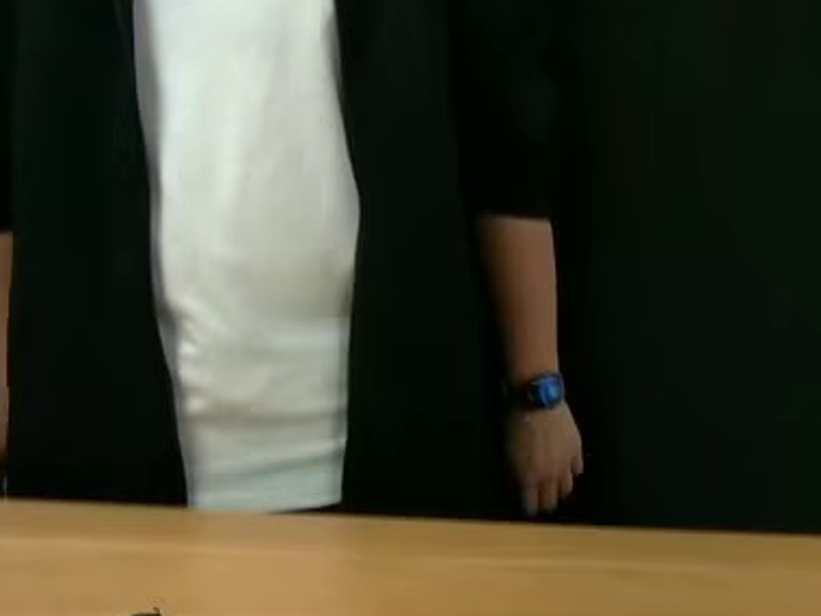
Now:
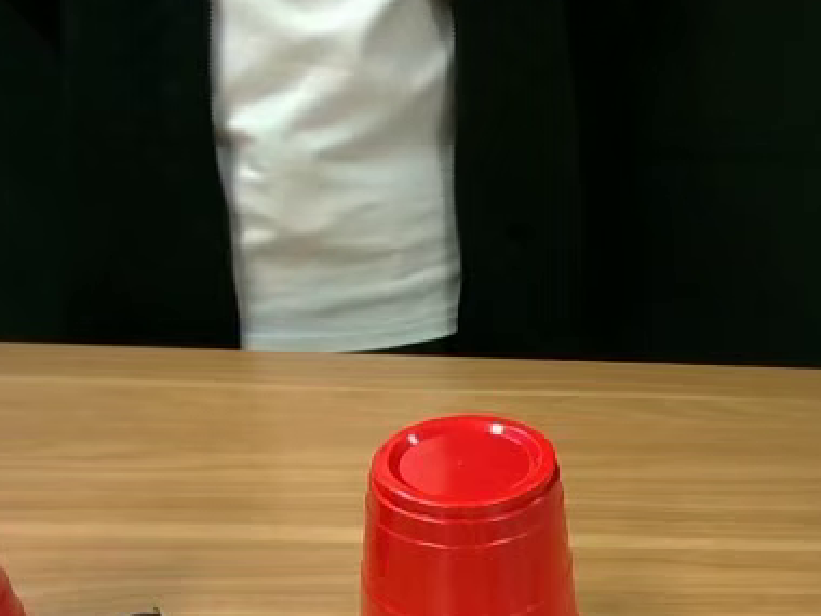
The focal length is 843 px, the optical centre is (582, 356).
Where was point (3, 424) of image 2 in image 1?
[15, 594]
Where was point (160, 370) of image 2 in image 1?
[168, 535]
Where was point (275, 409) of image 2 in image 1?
[278, 579]
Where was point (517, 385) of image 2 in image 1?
[509, 554]
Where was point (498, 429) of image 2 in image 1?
out of view
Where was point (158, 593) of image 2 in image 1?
out of view
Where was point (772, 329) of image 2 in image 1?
[754, 488]
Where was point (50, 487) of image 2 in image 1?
out of view
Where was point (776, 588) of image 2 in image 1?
out of view
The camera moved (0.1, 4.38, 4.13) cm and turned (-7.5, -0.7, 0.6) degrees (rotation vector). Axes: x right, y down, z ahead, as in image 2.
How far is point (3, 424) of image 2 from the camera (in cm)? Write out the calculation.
Same point in image 1: (15, 594)
Lens distortion: too large to triangulate
Estimated depth ≈ 51.7 cm
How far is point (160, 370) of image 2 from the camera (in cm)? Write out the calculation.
Same point in image 1: (168, 535)
Lens distortion: small
Corrected for the turn = (168, 535) rotated by (7.5, 0.7, -0.6) degrees = (190, 426)
Parallax in y = 426 - 370 = 56 px
Pixels from centre = 426 - 356 = 70 px
Depth = (focal length × move down - pixels from centre × move ahead) / parallax = (843 × 4.38 - 70 × 4.13) / 56 = (3692.34 - 289.1) / 56 = 3403.24 / 56 = 60.8 cm
